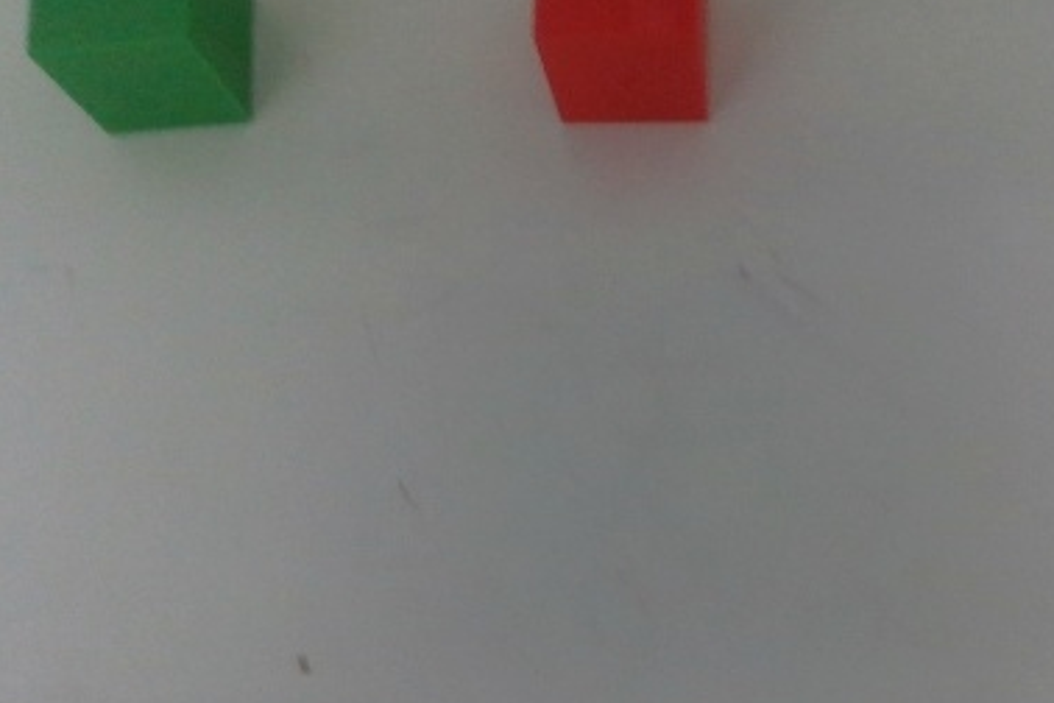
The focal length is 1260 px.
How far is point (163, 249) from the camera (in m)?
0.428
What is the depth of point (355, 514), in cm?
40.7
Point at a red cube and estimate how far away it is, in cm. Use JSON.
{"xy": [625, 46], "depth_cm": 38.2}
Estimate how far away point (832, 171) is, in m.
0.428
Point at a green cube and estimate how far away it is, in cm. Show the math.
Location: (146, 46)
Opposite edges: (32, 57), (252, 57)
Apparent span = 252 - 32 = 220 px
Real span ≈ 6.8 cm
Depth = focal length * real span / apparent span = 1260 * 6.8 / 220 = 38.9 cm
